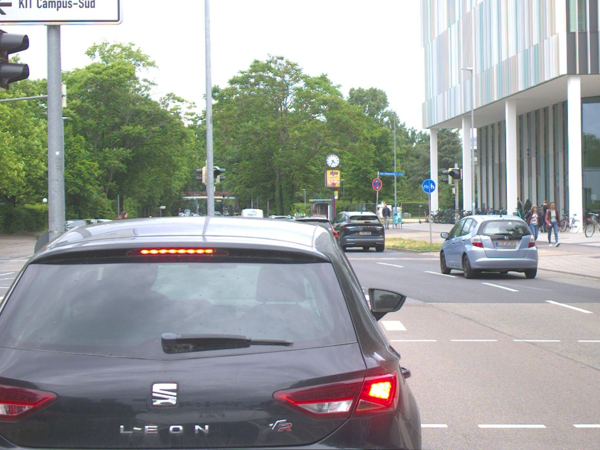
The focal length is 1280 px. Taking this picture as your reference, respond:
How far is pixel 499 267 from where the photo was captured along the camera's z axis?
28891 mm

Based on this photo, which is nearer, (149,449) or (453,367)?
(149,449)

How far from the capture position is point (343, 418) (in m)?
4.16

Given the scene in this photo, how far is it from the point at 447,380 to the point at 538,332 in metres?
5.02

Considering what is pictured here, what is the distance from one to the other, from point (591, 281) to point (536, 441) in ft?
68.1

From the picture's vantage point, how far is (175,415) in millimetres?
3850

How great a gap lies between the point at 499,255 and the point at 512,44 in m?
52.6

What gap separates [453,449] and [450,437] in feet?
1.62

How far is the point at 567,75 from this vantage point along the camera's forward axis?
66.9 m

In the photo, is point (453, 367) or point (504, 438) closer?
point (504, 438)

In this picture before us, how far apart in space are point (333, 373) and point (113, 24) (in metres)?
12.5

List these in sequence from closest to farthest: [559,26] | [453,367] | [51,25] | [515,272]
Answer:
[453,367], [51,25], [515,272], [559,26]

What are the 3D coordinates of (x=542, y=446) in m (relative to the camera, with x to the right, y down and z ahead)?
(1.54, 1.39, 8.14)

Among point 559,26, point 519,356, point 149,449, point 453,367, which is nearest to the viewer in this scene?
point 149,449

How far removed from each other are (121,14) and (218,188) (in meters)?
26.2

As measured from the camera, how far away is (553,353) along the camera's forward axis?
1361 centimetres

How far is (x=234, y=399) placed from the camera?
406 centimetres

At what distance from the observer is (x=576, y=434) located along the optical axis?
28.2 ft

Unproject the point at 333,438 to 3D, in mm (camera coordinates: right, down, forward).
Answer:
(108, 678, 4104)

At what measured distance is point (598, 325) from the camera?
16989mm

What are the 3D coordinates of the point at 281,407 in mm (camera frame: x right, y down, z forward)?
(-58, 572, 4064)

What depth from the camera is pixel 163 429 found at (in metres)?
4.08
